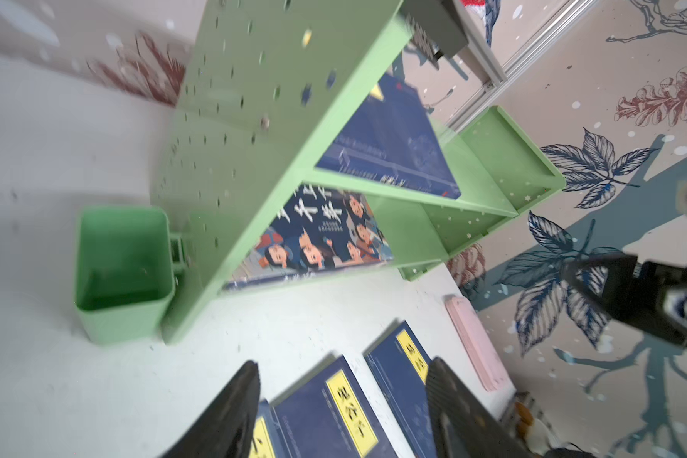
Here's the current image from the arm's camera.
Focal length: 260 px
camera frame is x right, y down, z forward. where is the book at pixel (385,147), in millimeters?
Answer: [32, -50, 190]
